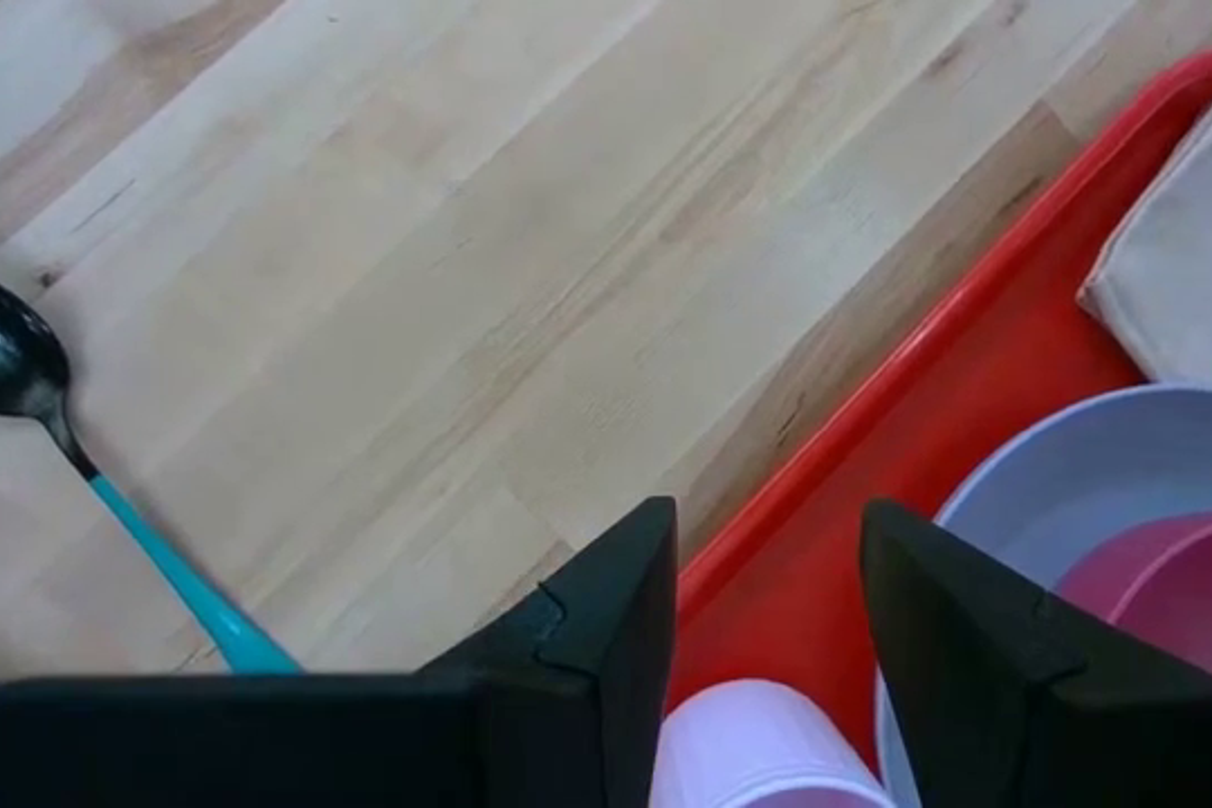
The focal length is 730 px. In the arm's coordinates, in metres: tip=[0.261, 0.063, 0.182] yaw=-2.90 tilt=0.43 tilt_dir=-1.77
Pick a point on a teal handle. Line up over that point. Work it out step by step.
Teal handle: at (250, 649)
Going straight down, the gripper lands at: (651, 474)
Offset right in the picture ≈ -0.149 m
Offset up in the picture ≈ -0.063 m
Picture right, in the arm's axes = (cos(yaw), sin(yaw)) = (cos(-2.90), sin(-2.90)) = (-0.971, -0.239)
Picture up, in the arm's axes = (-sin(yaw), cos(yaw)) = (0.239, -0.971)
Move = offset right × picture right + offset up × picture up = -0.149 × (-0.971, -0.239) + (-0.063) × (0.239, -0.971) = (0.130, 0.097) m
Goal = tip + move = (0.261, 0.063) + (0.130, 0.097) = (0.391, 0.160) m
Length of the move = √(0.130² + 0.097²) = 0.162 m
Lined up to begin with (within 0.02 m)? 0.162 ≥ 0.02, so no
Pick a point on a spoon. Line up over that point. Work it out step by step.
Spoon: at (25, 351)
Going straight down, the gripper lands at: (651, 474)
Offset right in the picture ≈ -0.212 m
Offset up in the picture ≈ 0.045 m
Picture right, in the arm's axes = (cos(yaw), sin(yaw)) = (cos(-2.90), sin(-2.90)) = (-0.971, -0.239)
Picture up, in the arm's axes = (-sin(yaw), cos(yaw)) = (0.239, -0.971)
Move = offset right × picture right + offset up × picture up = -0.212 × (-0.971, -0.239) + 0.045 × (0.239, -0.971) = (0.217, 0.007) m
Goal = tip + move = (0.261, 0.063) + (0.217, 0.007) = (0.478, 0.070) m
Length of the move = √(0.217² + 0.007²) = 0.217 m
Lined up to begin with (within 0.02 m)? 0.217 ≥ 0.02, so no
